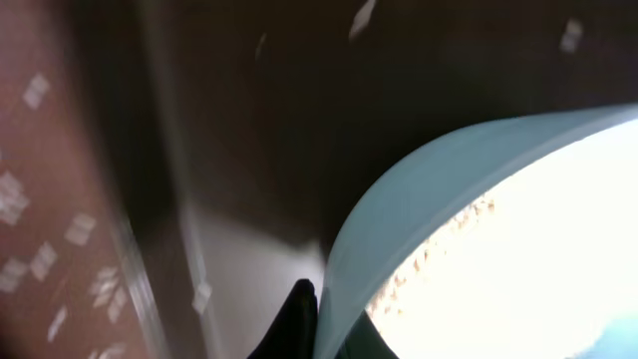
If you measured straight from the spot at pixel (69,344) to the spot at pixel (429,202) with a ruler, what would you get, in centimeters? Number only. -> 14.7
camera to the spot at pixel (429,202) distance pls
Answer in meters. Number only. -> 0.077
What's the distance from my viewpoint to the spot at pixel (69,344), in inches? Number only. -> 5.0
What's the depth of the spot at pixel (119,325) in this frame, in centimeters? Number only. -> 12.2
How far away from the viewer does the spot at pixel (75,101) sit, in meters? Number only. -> 0.090
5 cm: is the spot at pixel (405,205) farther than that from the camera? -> yes
